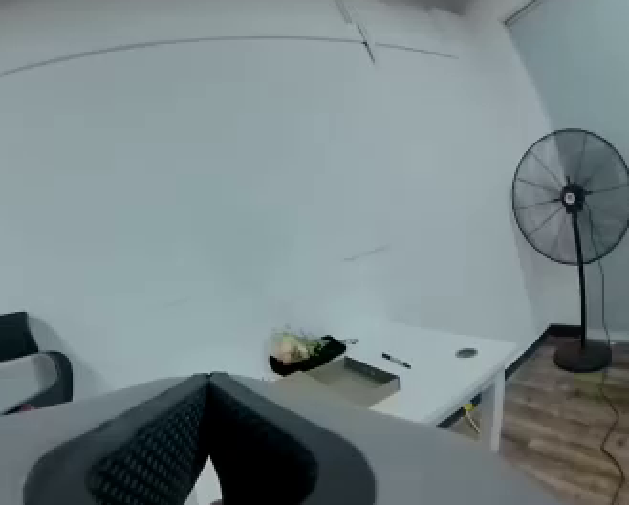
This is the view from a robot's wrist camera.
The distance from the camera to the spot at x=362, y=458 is 6.4 centimetres.
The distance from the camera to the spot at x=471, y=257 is 169.2 centimetres.
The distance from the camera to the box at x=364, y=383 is 84.7 centimetres.
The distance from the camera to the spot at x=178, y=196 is 96.2 centimetres.
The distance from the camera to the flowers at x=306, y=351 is 103.2 centimetres.
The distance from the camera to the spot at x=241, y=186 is 108.1 centimetres.
